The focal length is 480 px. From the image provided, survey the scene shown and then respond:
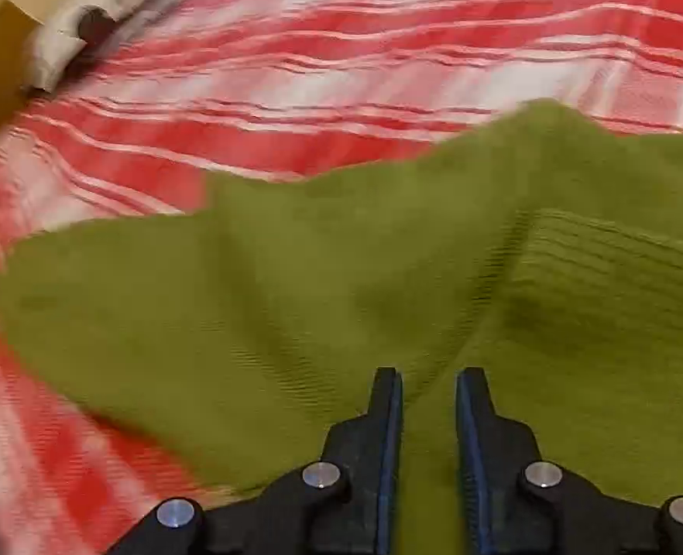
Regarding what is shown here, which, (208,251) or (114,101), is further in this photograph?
(114,101)

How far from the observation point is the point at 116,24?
0.771 m

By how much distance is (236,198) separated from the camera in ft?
0.682

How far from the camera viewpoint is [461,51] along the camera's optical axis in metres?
0.258

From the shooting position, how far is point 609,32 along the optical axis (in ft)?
0.677

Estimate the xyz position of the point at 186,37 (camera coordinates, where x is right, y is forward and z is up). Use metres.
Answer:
(-0.230, 0.582, 0.327)

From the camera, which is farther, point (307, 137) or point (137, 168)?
point (137, 168)

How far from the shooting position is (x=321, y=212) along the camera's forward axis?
197mm

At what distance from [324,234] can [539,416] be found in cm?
10.8

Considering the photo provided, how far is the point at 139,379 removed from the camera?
7.14 inches

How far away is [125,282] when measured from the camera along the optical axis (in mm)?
247

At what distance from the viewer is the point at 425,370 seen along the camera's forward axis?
0.133m

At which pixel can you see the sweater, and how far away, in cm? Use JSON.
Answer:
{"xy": [649, 314], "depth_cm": 10.4}

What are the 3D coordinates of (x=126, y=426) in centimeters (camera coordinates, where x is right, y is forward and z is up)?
(-9.5, 18.4, -6.4)

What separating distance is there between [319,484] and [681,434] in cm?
8.6

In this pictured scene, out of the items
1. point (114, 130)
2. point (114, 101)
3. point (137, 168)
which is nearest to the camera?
point (137, 168)

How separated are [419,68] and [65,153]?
44.6cm

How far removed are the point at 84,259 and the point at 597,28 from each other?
0.347 m
